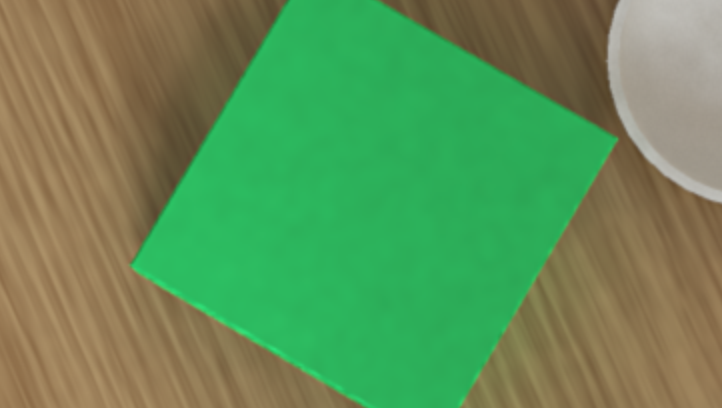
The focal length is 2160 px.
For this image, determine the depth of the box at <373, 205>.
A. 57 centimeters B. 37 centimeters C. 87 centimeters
A
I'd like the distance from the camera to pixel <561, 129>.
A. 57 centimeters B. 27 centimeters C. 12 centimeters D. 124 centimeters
A
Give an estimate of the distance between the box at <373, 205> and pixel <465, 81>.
4 centimeters
